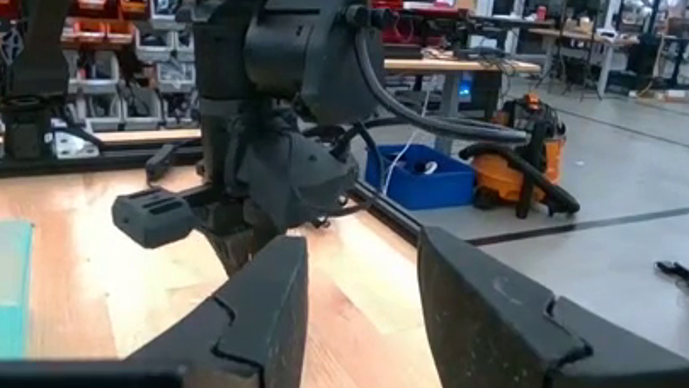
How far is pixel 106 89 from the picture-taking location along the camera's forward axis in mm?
2108

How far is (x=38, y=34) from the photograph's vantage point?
22.25 inches

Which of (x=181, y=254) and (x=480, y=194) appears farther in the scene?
(x=480, y=194)

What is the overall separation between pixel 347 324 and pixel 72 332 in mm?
201

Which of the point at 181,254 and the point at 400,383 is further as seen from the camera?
the point at 181,254

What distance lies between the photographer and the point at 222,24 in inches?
12.62

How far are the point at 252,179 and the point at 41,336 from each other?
0.192 meters

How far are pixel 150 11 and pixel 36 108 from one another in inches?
62.56

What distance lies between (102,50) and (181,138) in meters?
1.563

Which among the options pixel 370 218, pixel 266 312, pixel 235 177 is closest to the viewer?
pixel 266 312

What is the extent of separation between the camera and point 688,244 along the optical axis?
2.710m

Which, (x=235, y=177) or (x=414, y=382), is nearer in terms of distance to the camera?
(x=235, y=177)

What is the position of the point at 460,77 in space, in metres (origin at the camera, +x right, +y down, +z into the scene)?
(0.648, -0.663, 3.120)

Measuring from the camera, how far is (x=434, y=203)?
2.835 meters

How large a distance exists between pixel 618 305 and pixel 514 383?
2.310 meters

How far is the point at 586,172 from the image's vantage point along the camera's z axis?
12.028 ft

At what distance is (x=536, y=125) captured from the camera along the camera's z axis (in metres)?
2.713

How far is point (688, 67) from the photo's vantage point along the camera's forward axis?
5393mm

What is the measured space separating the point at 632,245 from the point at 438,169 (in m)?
0.965

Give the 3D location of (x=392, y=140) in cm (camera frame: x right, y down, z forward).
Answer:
(29.7, -34.8, 354.7)

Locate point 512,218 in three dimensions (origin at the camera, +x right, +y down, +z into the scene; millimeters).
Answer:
(836, 118, 2828)

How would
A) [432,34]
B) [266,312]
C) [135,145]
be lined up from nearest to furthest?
1. [266,312]
2. [135,145]
3. [432,34]

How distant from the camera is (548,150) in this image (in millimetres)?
2804
